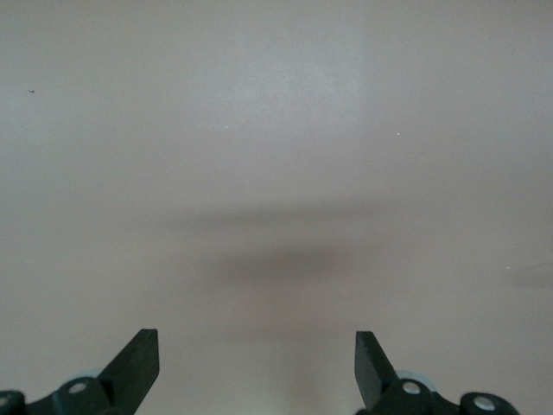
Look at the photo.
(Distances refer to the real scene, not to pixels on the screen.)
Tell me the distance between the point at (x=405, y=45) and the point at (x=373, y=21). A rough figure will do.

~6 cm

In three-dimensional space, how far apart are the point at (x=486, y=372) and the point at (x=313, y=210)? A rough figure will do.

~45 cm

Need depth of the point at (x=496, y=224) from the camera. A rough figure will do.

~56 cm

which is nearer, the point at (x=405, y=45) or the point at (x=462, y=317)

the point at (x=405, y=45)

